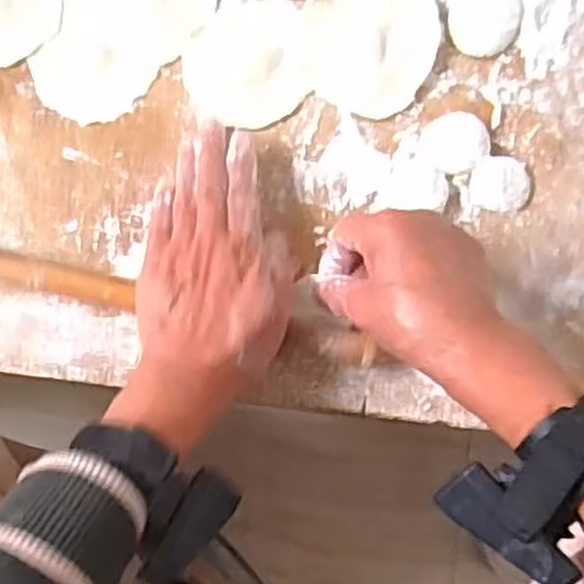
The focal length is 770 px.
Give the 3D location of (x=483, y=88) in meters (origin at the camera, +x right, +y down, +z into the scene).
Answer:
(0.113, -0.121, 0.517)

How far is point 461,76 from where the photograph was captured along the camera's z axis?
51.8 centimetres

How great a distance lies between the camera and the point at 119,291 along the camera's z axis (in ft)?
1.543

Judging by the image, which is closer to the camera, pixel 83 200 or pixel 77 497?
pixel 77 497

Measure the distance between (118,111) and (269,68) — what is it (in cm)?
10.0

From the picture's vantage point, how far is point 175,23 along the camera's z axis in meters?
0.519

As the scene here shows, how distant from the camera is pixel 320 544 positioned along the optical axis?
776 millimetres

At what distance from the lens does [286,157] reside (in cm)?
50.7

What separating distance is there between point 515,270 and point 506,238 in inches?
0.80

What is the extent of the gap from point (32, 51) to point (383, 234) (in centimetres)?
27.3

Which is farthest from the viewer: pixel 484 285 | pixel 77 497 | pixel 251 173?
pixel 251 173

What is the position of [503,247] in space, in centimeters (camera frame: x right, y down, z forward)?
(12.5, -2.4, 50.1)

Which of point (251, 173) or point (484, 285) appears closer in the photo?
point (484, 285)

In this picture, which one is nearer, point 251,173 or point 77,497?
point 77,497

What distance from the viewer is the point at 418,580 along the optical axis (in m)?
0.772

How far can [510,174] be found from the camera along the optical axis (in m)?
0.501

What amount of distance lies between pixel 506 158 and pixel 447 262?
0.120 metres

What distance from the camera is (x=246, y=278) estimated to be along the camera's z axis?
17.47 inches

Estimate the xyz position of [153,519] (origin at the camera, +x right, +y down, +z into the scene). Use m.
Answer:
(-0.072, 0.118, 0.382)

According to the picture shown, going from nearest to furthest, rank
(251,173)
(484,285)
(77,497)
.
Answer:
(77,497), (484,285), (251,173)

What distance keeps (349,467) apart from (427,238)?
1.380ft

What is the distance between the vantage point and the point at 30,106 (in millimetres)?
510

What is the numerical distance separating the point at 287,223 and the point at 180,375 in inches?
5.36
